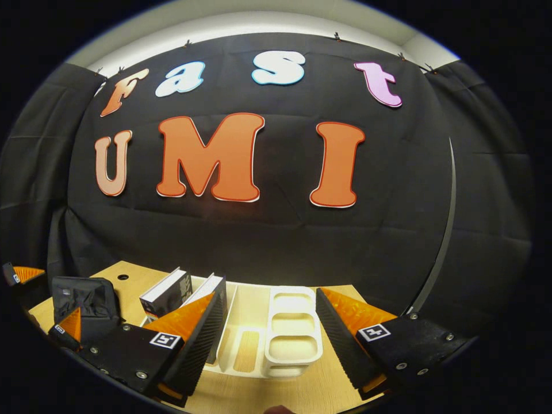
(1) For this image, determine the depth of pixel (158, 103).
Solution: Roughly 0.505m.
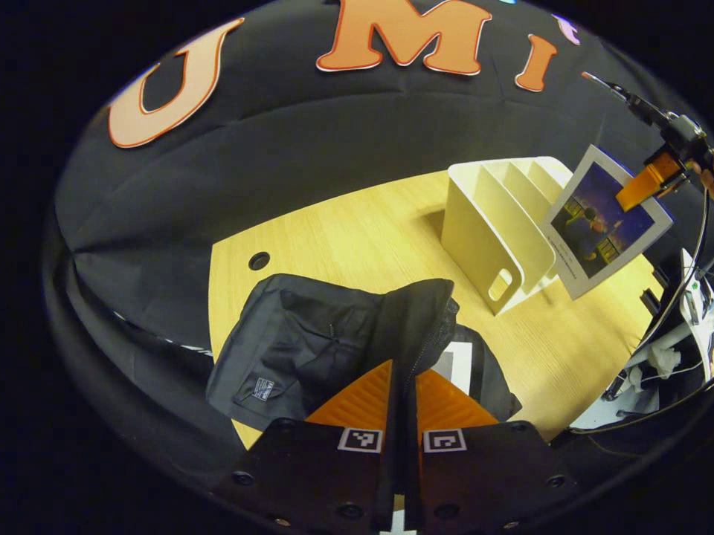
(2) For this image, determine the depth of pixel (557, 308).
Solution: Roughly 0.346m.
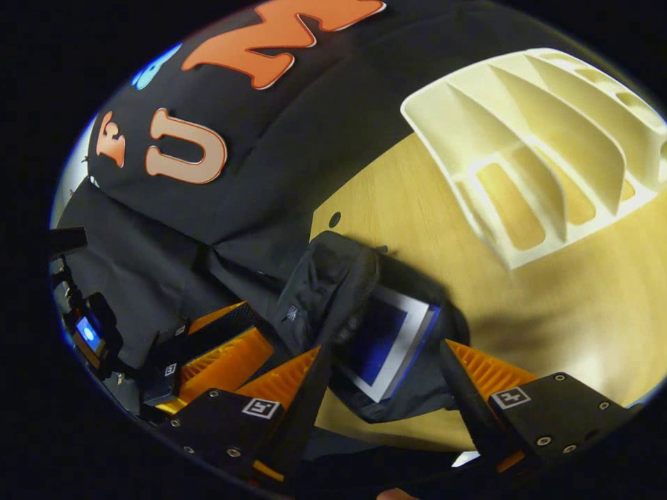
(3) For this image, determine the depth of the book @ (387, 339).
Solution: Roughly 0.285m.
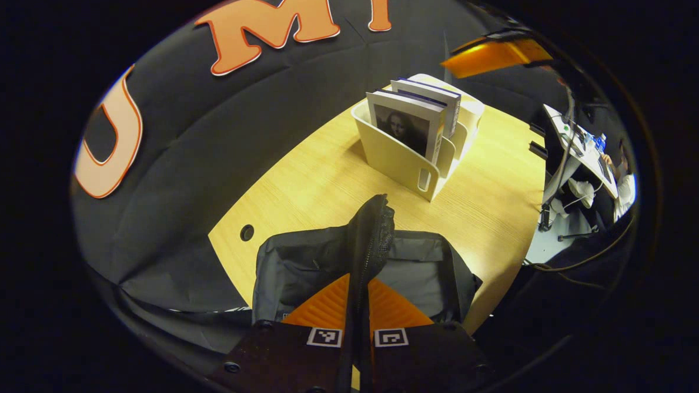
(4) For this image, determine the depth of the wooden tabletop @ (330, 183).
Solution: Roughly 0.510m.
